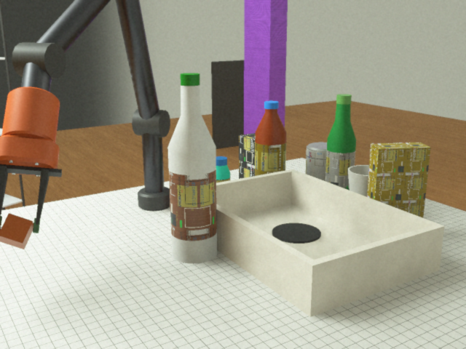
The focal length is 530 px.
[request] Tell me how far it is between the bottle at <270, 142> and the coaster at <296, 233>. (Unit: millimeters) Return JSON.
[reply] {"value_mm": 228}
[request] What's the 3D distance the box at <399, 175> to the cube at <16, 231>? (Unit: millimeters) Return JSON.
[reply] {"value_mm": 624}
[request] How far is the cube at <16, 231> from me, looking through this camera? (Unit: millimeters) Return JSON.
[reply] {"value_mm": 712}
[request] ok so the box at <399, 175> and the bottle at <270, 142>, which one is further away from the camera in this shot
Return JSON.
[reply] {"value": "bottle"}
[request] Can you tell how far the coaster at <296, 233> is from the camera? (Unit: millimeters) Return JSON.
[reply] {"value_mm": 969}
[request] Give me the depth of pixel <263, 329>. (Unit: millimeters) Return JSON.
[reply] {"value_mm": 680}
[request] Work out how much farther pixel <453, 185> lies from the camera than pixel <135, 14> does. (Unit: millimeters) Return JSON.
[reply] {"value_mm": 2543}
